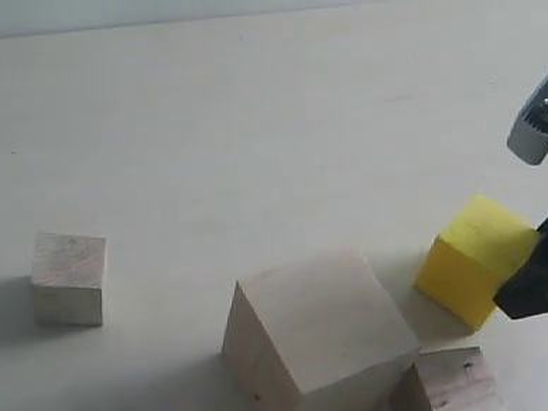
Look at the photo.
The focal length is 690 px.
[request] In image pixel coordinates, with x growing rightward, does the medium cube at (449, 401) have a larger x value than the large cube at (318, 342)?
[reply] yes
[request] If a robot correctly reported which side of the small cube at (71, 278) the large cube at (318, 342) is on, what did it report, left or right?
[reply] right
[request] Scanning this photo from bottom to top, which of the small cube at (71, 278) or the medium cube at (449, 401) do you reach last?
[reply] the small cube
